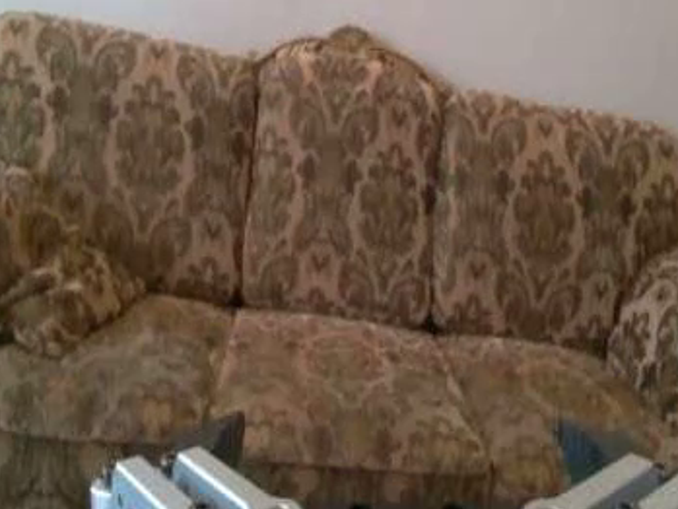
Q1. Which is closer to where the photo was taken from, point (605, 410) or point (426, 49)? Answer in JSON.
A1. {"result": "point (605, 410)"}

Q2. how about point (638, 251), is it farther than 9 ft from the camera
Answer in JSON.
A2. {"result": false}

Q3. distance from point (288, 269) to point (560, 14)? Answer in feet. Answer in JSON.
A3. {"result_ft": 3.6}

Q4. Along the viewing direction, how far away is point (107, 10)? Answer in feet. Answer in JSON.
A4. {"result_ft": 6.4}

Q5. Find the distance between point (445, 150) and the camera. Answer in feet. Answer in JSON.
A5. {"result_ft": 5.9}

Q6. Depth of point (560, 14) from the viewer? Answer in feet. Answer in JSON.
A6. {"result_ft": 6.6}

